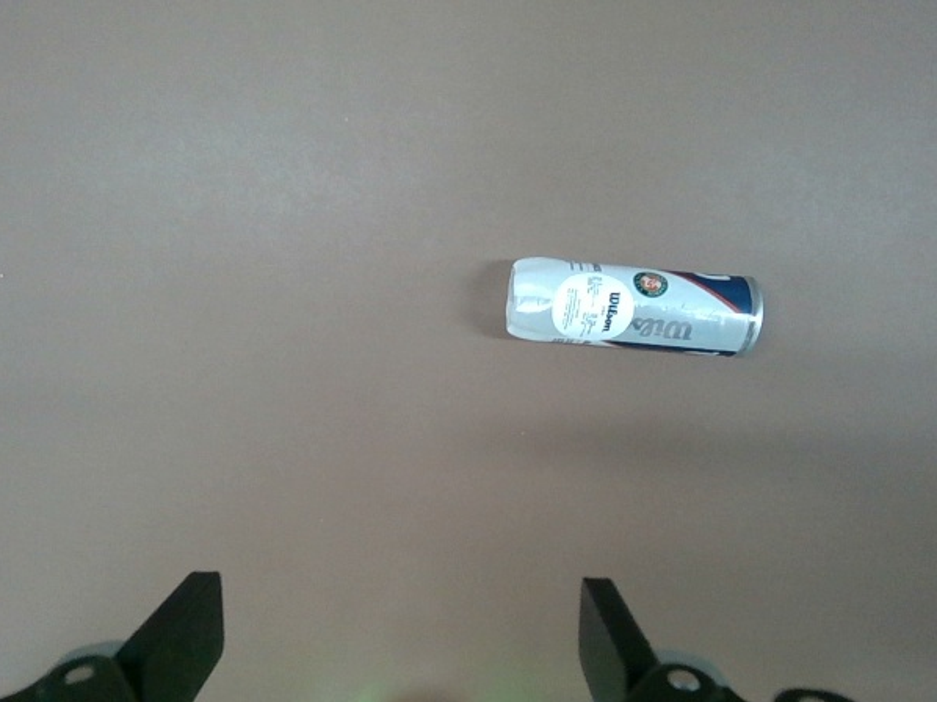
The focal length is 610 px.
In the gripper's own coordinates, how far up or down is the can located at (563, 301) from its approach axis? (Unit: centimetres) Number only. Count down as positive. -10.0
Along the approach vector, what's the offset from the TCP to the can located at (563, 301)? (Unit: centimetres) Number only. 36.8
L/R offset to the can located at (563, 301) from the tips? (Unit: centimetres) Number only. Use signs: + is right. +11.5
